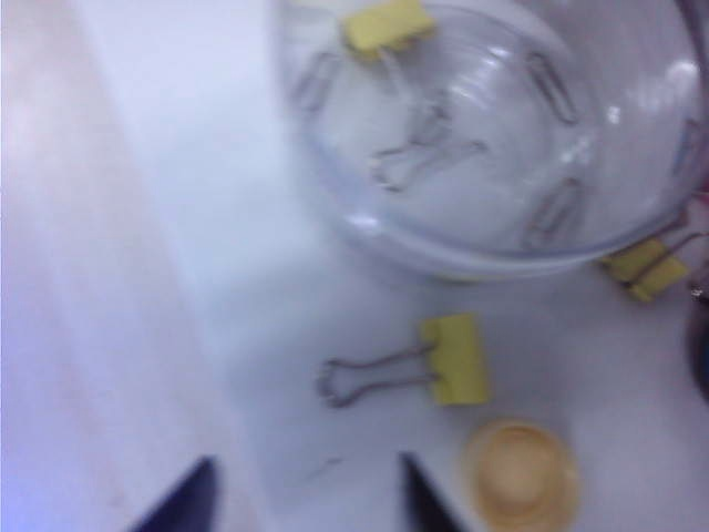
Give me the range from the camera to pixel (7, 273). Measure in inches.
About 8.0 inches from the camera.

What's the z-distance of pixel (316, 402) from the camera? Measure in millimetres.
151 millimetres, roughly.

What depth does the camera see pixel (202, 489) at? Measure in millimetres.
89 millimetres, roughly.

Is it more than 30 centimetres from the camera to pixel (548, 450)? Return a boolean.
False

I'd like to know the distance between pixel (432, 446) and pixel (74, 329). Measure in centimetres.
Approximately 14.8 centimetres.

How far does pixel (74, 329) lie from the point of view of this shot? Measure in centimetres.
The depth is 20.3 centimetres.

